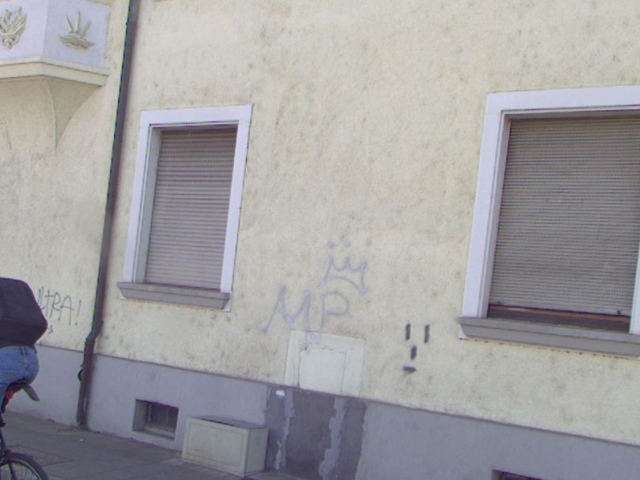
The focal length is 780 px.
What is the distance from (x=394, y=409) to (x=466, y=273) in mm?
1337

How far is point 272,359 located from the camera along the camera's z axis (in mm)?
7760

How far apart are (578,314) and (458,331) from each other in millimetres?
997

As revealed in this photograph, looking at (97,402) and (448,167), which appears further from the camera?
(97,402)

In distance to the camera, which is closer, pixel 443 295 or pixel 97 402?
pixel 443 295

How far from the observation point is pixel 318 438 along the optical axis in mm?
7283

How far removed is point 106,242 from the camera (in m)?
8.88

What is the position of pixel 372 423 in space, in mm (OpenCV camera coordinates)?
(485, 1625, 7058)

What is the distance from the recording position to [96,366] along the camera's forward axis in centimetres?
872

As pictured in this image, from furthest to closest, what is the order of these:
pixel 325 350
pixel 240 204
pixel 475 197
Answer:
pixel 240 204 > pixel 325 350 > pixel 475 197

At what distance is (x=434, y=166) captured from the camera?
285 inches

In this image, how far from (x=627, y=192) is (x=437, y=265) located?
5.40ft

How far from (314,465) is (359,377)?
0.92 m

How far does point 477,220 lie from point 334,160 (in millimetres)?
1565

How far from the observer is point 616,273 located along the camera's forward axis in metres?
6.53

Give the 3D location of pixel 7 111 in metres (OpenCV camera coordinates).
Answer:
(-3.98, -1.56, 9.92)

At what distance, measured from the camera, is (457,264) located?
23.0ft

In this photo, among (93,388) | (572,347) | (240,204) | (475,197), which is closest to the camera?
(572,347)

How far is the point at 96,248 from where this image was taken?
911cm

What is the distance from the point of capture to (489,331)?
21.8ft

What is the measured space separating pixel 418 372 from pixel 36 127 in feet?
19.0

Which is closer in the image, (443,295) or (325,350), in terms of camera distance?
(443,295)

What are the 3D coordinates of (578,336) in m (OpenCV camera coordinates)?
(2.07, 0.75, 6.31)
